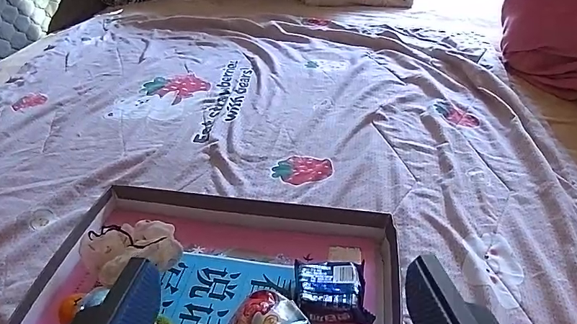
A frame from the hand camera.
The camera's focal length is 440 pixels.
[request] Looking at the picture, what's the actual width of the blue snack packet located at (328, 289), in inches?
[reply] 2.2 in
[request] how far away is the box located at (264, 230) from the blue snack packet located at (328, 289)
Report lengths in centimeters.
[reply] 11.9 cm
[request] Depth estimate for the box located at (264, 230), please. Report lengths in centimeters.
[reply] 44.0 cm
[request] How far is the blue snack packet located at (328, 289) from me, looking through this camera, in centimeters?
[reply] 33.9 cm
